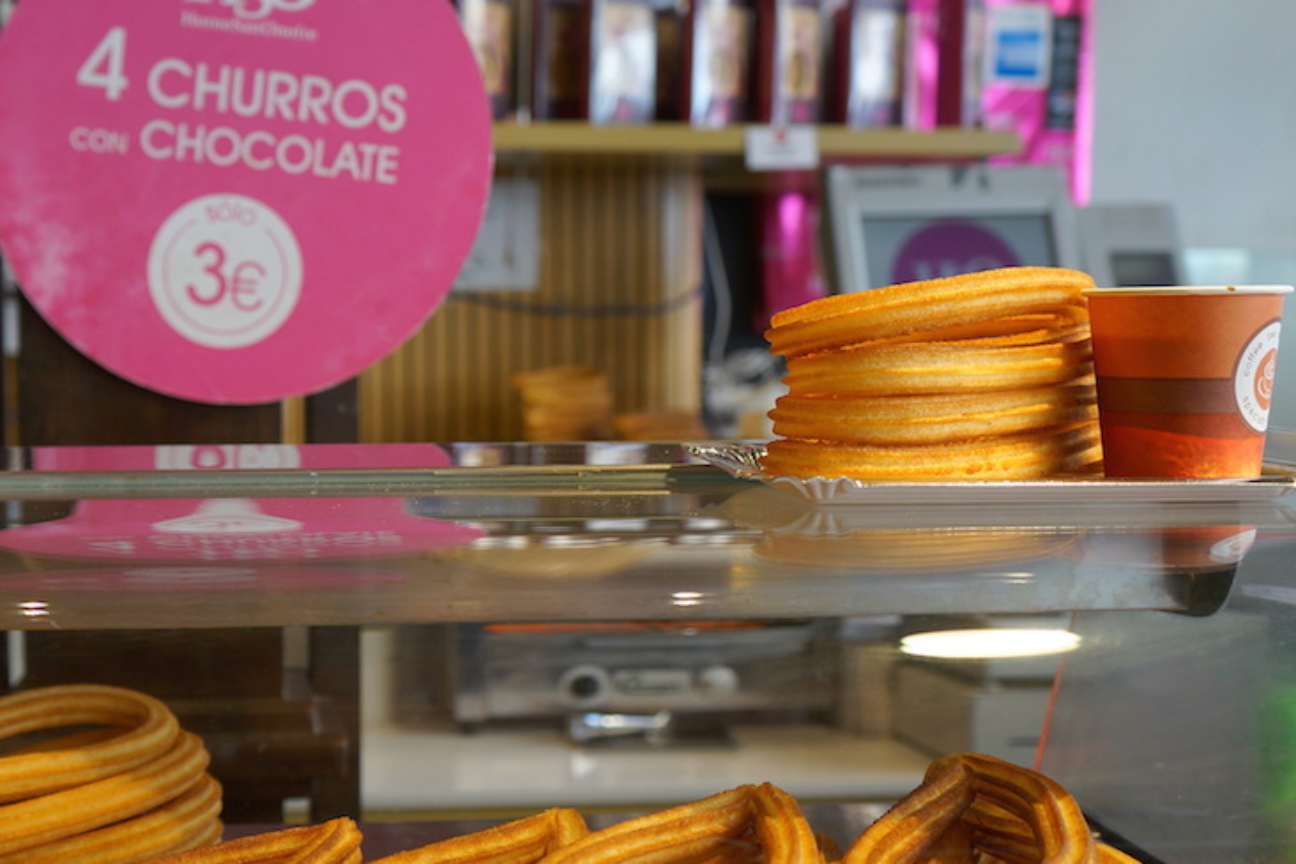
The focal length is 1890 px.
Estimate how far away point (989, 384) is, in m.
0.724
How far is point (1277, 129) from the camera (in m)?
2.048
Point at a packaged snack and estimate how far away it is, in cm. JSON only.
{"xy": [1017, 34], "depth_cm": 178.5}
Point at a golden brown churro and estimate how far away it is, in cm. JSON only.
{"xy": [11, 783], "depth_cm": 71.4}
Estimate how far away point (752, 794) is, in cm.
71.2
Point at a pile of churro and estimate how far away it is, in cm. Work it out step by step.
Pixel: (939, 380)
Edge pixels: (780, 398), (1091, 366)
Span in the image = sqrt((1091 - 780)^2 + (398 - 366)^2) = 313 px
Actual span ≈ 12.1 cm
Distance from the camera = focal length * actual span / span in the image = 1890 * 12.1 / 313 = 73.1 cm
